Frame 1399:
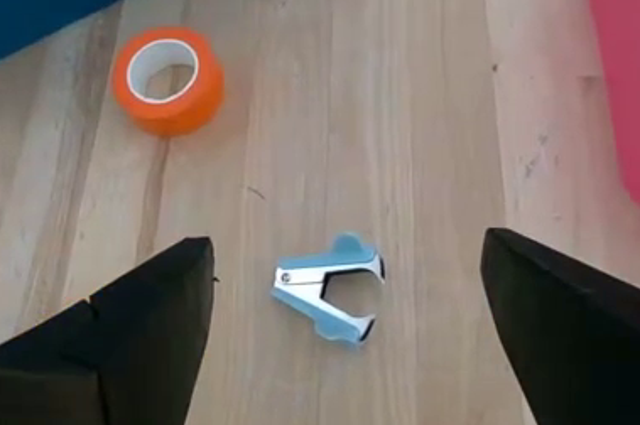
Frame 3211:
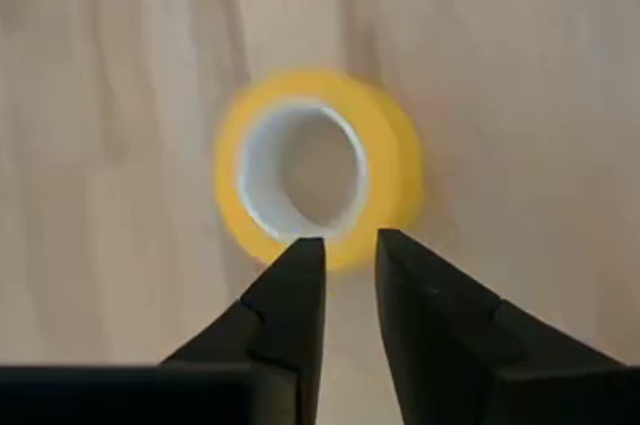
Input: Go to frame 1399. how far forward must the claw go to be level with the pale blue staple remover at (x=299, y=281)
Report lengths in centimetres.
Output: 13.5 cm.
